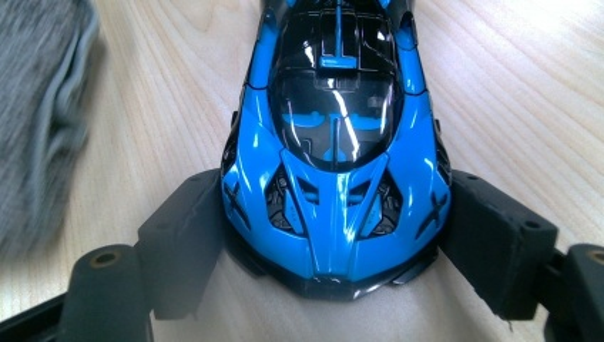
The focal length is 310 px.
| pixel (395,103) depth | 8.2 cm |
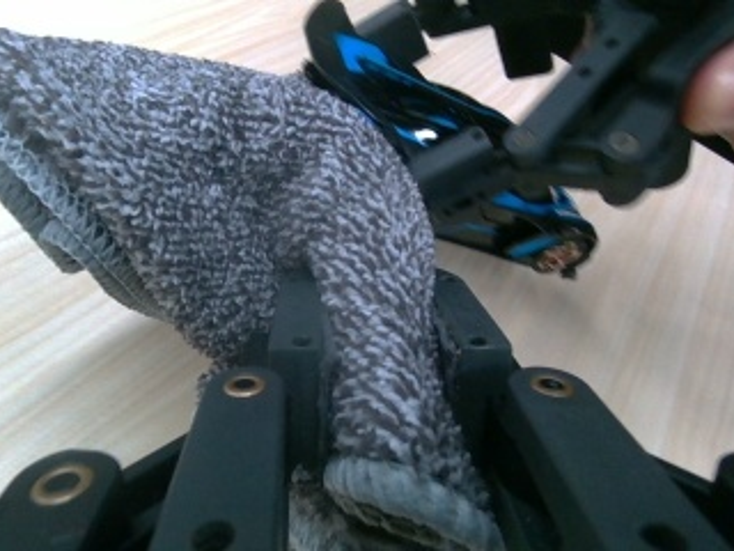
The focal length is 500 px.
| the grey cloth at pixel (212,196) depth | 9.4 cm |
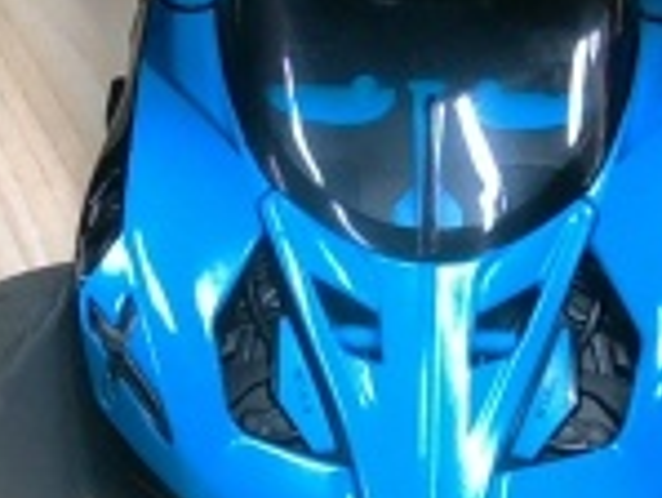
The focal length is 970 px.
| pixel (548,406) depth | 7.5 cm |
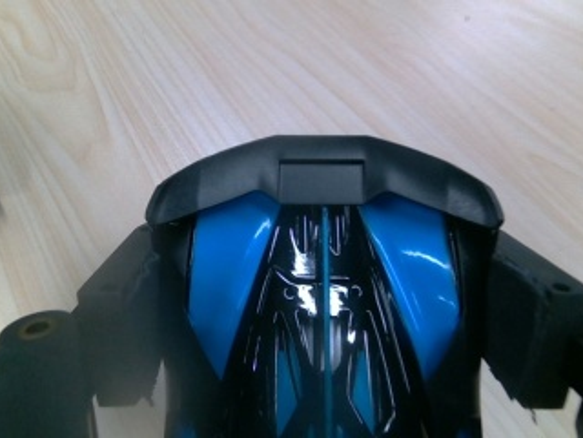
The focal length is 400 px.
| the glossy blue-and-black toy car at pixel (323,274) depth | 7.6 cm |
